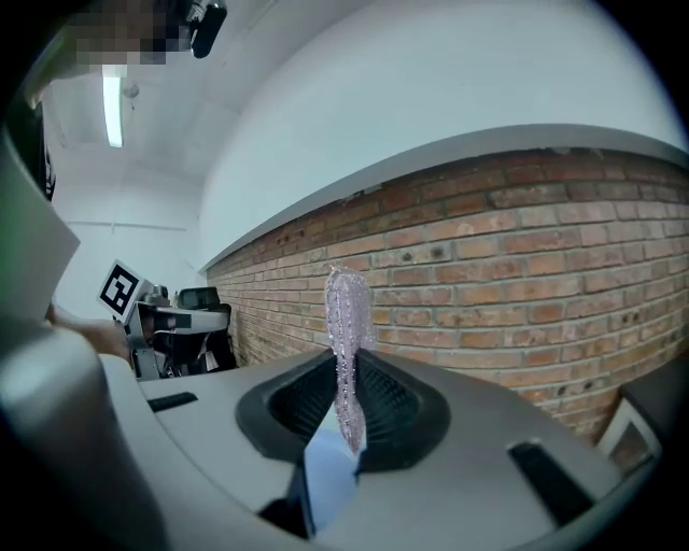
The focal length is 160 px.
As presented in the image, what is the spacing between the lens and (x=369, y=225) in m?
0.517

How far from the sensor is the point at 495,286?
0.316 metres

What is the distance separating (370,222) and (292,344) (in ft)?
2.239

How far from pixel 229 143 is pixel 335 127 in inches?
68.32

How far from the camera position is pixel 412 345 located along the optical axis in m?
0.435

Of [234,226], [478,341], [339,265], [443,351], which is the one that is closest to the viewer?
[478,341]

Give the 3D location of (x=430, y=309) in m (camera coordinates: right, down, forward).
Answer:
(0.227, 0.102, 0.412)

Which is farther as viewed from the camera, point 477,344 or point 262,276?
point 262,276

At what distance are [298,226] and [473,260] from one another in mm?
681

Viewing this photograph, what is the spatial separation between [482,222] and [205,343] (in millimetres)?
1747

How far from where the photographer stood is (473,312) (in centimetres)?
34.7

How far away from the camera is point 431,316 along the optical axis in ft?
1.342

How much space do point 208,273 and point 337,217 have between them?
2512mm

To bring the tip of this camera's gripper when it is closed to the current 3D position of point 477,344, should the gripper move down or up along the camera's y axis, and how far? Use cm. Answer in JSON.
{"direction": "down", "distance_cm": 13.5}

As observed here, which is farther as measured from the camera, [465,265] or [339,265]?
[339,265]

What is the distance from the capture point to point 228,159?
1.166 m

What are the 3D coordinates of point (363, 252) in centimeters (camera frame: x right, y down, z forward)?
(5.5, -6.5, 53.3)

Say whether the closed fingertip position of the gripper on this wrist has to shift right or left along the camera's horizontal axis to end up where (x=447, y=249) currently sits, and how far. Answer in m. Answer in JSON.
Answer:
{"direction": "right", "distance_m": 0.270}

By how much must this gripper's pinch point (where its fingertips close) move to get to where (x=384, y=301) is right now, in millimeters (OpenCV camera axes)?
(124, 38, 382)

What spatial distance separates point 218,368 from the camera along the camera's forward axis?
1.013 m

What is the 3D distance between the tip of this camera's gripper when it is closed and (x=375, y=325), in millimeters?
427

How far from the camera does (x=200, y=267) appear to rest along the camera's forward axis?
1821 millimetres

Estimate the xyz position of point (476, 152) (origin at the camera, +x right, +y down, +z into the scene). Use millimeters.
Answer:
(309, -286, 274)

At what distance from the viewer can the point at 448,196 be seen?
0.378 meters

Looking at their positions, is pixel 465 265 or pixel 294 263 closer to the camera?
pixel 465 265

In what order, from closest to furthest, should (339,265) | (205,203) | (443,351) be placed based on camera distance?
(443,351) < (339,265) < (205,203)

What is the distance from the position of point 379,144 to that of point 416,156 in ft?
0.309
